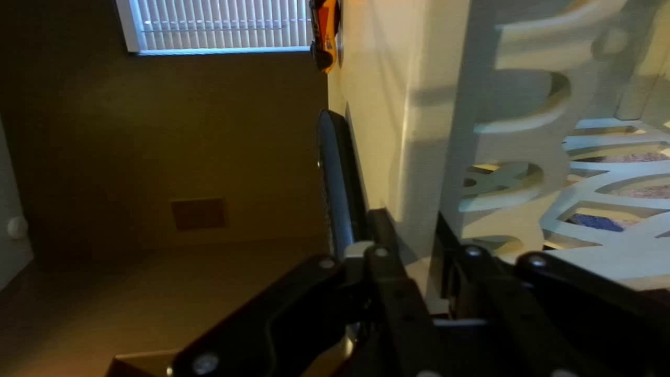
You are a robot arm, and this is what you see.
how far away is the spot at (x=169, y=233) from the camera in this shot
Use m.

2.4 meters

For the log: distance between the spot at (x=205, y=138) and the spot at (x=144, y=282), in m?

0.9 meters

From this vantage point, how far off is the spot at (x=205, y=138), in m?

2.2 meters

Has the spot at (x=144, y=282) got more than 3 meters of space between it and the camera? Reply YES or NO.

NO

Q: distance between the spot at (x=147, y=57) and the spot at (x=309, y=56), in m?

0.8 meters

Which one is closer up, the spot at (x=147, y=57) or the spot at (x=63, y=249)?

The spot at (x=147, y=57)

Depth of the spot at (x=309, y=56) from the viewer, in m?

2.1 meters

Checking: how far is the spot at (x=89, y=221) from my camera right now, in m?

2.3 meters

